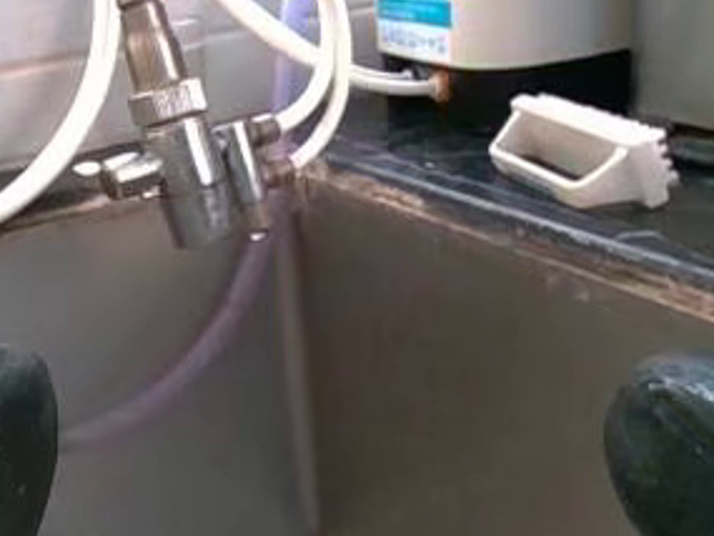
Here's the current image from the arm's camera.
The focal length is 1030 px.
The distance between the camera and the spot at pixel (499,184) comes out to 36.8cm.
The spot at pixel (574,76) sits 44.1cm from the camera.
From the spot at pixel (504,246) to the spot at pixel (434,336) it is 6.0cm.
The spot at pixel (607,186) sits 33.0cm from the camera.
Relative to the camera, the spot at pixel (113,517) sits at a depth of 45.4cm.
